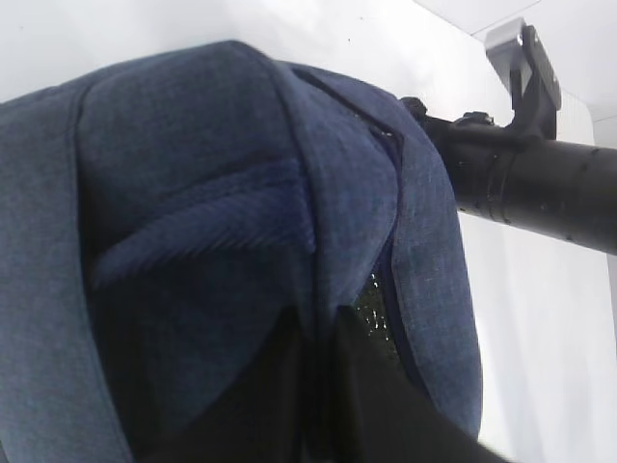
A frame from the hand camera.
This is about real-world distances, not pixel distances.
Give an estimate of the distance between point (340, 420) and point (165, 14). Tell me briefly.
Answer:
I'd say 12.7 inches.
Give an estimate of the distance between point (471, 18) and point (496, 394). Tell me briefly.
Answer:
I'd say 16.0 inches.
Give an estimate of the distance between point (576, 361) and point (450, 33). Tell me briefly.
Answer:
I'd say 17.2 inches.
